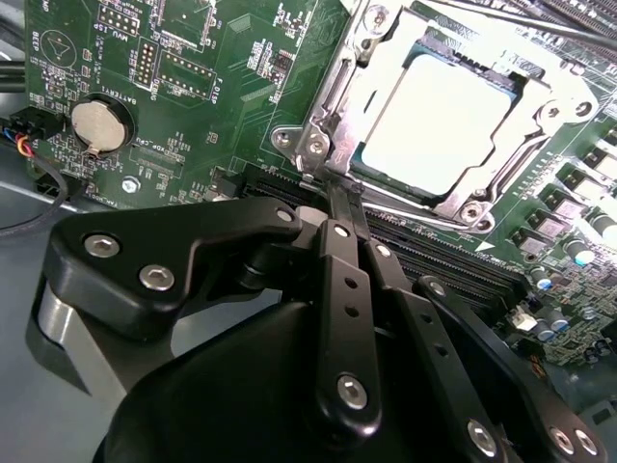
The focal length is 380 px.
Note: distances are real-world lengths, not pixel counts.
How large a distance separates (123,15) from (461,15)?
110 millimetres

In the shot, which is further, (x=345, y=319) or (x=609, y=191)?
(x=609, y=191)

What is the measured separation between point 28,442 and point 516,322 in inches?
7.39

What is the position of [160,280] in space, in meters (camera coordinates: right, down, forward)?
(-0.027, 0.009, 0.071)

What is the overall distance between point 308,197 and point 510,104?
0.266ft

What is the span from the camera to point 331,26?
0.125 metres

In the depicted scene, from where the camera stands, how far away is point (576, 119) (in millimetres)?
137

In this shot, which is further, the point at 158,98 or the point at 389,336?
the point at 158,98

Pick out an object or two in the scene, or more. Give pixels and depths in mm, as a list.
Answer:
- cpu cover [362, 82]: 128 mm

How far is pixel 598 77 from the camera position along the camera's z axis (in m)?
0.129

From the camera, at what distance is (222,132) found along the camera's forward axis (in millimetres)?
148

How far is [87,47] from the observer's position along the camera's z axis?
13.3cm

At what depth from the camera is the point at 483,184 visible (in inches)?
5.85

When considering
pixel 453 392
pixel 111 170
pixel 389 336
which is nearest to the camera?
pixel 453 392

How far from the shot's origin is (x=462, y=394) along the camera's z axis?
0.236 ft

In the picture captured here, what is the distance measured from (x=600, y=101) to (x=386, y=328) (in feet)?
0.380

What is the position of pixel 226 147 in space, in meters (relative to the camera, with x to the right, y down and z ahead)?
(-0.032, -0.033, 0.152)

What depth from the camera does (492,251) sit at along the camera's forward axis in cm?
17.4
